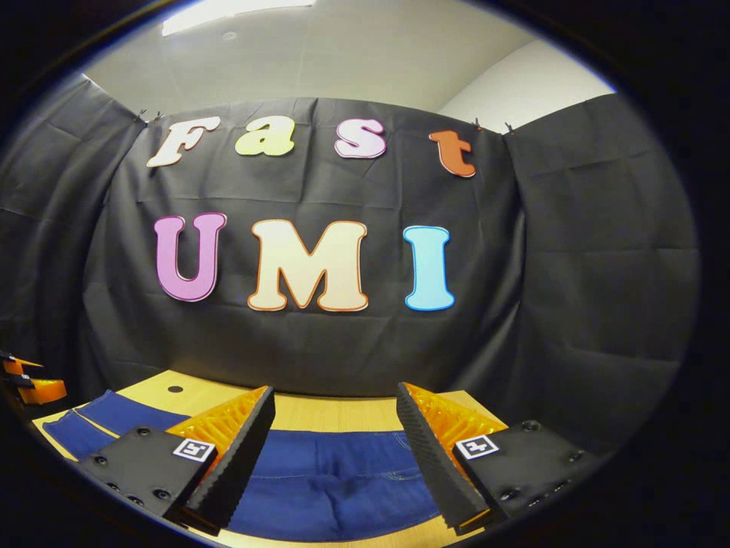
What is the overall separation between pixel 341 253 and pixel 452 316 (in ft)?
1.372

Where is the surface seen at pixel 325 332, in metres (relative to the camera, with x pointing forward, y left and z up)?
(0.674, 0.112, -0.192)

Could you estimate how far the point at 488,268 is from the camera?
2.588 feet

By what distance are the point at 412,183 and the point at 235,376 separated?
959 millimetres

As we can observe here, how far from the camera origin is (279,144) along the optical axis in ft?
2.400

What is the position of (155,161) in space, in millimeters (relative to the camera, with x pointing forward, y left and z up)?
(602, 834, 545)

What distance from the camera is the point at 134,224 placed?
55.8 cm

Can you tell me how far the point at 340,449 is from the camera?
0.394 metres

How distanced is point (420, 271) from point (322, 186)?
442mm

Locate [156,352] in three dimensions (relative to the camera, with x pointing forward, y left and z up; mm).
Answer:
(587, 743, -323)

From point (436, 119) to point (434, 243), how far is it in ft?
2.491

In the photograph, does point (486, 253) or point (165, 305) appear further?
point (486, 253)

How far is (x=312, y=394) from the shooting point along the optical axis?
0.675 m

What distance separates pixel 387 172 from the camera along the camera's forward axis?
31.30 inches

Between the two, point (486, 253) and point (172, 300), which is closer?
point (172, 300)

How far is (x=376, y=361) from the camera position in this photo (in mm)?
693

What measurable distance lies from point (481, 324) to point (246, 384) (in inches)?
32.80

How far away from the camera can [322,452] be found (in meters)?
0.375

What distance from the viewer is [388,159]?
2.648ft

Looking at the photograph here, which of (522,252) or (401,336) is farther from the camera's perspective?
(522,252)

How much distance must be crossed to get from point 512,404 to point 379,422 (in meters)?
0.576
